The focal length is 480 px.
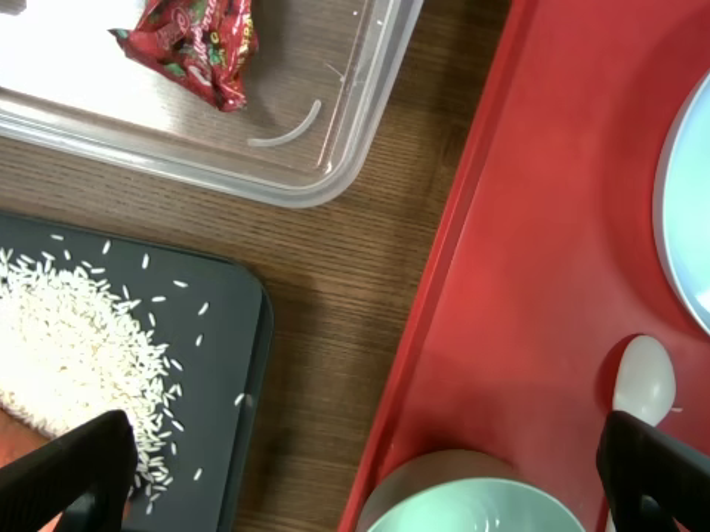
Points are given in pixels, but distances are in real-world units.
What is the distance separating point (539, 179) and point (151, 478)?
24.3cm

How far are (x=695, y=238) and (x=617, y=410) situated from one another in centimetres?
9.7

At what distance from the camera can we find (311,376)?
244 mm

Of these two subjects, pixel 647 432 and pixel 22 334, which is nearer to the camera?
pixel 647 432

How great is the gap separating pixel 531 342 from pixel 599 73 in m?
0.136

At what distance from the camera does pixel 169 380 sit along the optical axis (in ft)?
0.772

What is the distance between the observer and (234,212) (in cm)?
23.0

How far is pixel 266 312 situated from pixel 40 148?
0.413ft

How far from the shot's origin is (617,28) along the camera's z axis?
0.223m

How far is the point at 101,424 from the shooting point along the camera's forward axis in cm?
8.7

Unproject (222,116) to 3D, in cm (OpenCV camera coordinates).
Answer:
(-6.0, -6.9, 22.1)

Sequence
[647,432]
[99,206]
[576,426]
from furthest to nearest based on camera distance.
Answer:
1. [576,426]
2. [99,206]
3. [647,432]

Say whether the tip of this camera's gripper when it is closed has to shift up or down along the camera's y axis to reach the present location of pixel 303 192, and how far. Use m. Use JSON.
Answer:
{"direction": "up", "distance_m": 0.069}

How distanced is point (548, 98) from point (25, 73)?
0.782 feet

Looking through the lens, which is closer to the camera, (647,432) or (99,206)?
(647,432)

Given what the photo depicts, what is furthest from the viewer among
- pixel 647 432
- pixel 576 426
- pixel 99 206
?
pixel 576 426

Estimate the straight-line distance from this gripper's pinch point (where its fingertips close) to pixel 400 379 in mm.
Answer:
151

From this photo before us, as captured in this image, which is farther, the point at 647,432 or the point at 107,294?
the point at 107,294

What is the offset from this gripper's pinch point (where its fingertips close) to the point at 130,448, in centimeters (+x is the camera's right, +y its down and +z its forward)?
(-4.7, 0.3, 0.2)

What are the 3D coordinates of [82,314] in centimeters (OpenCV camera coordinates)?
(-12.8, 2.3, 22.7)

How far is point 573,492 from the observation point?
259 mm

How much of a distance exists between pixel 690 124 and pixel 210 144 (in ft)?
0.758

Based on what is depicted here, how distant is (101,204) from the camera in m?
0.225

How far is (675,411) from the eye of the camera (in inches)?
10.02

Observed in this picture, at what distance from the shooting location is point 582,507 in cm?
26.0

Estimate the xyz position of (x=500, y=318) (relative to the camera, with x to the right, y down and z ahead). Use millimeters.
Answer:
(74, 27, 242)

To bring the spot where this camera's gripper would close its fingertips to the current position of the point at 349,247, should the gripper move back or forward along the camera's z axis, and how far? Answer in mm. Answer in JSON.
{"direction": "forward", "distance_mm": 141}
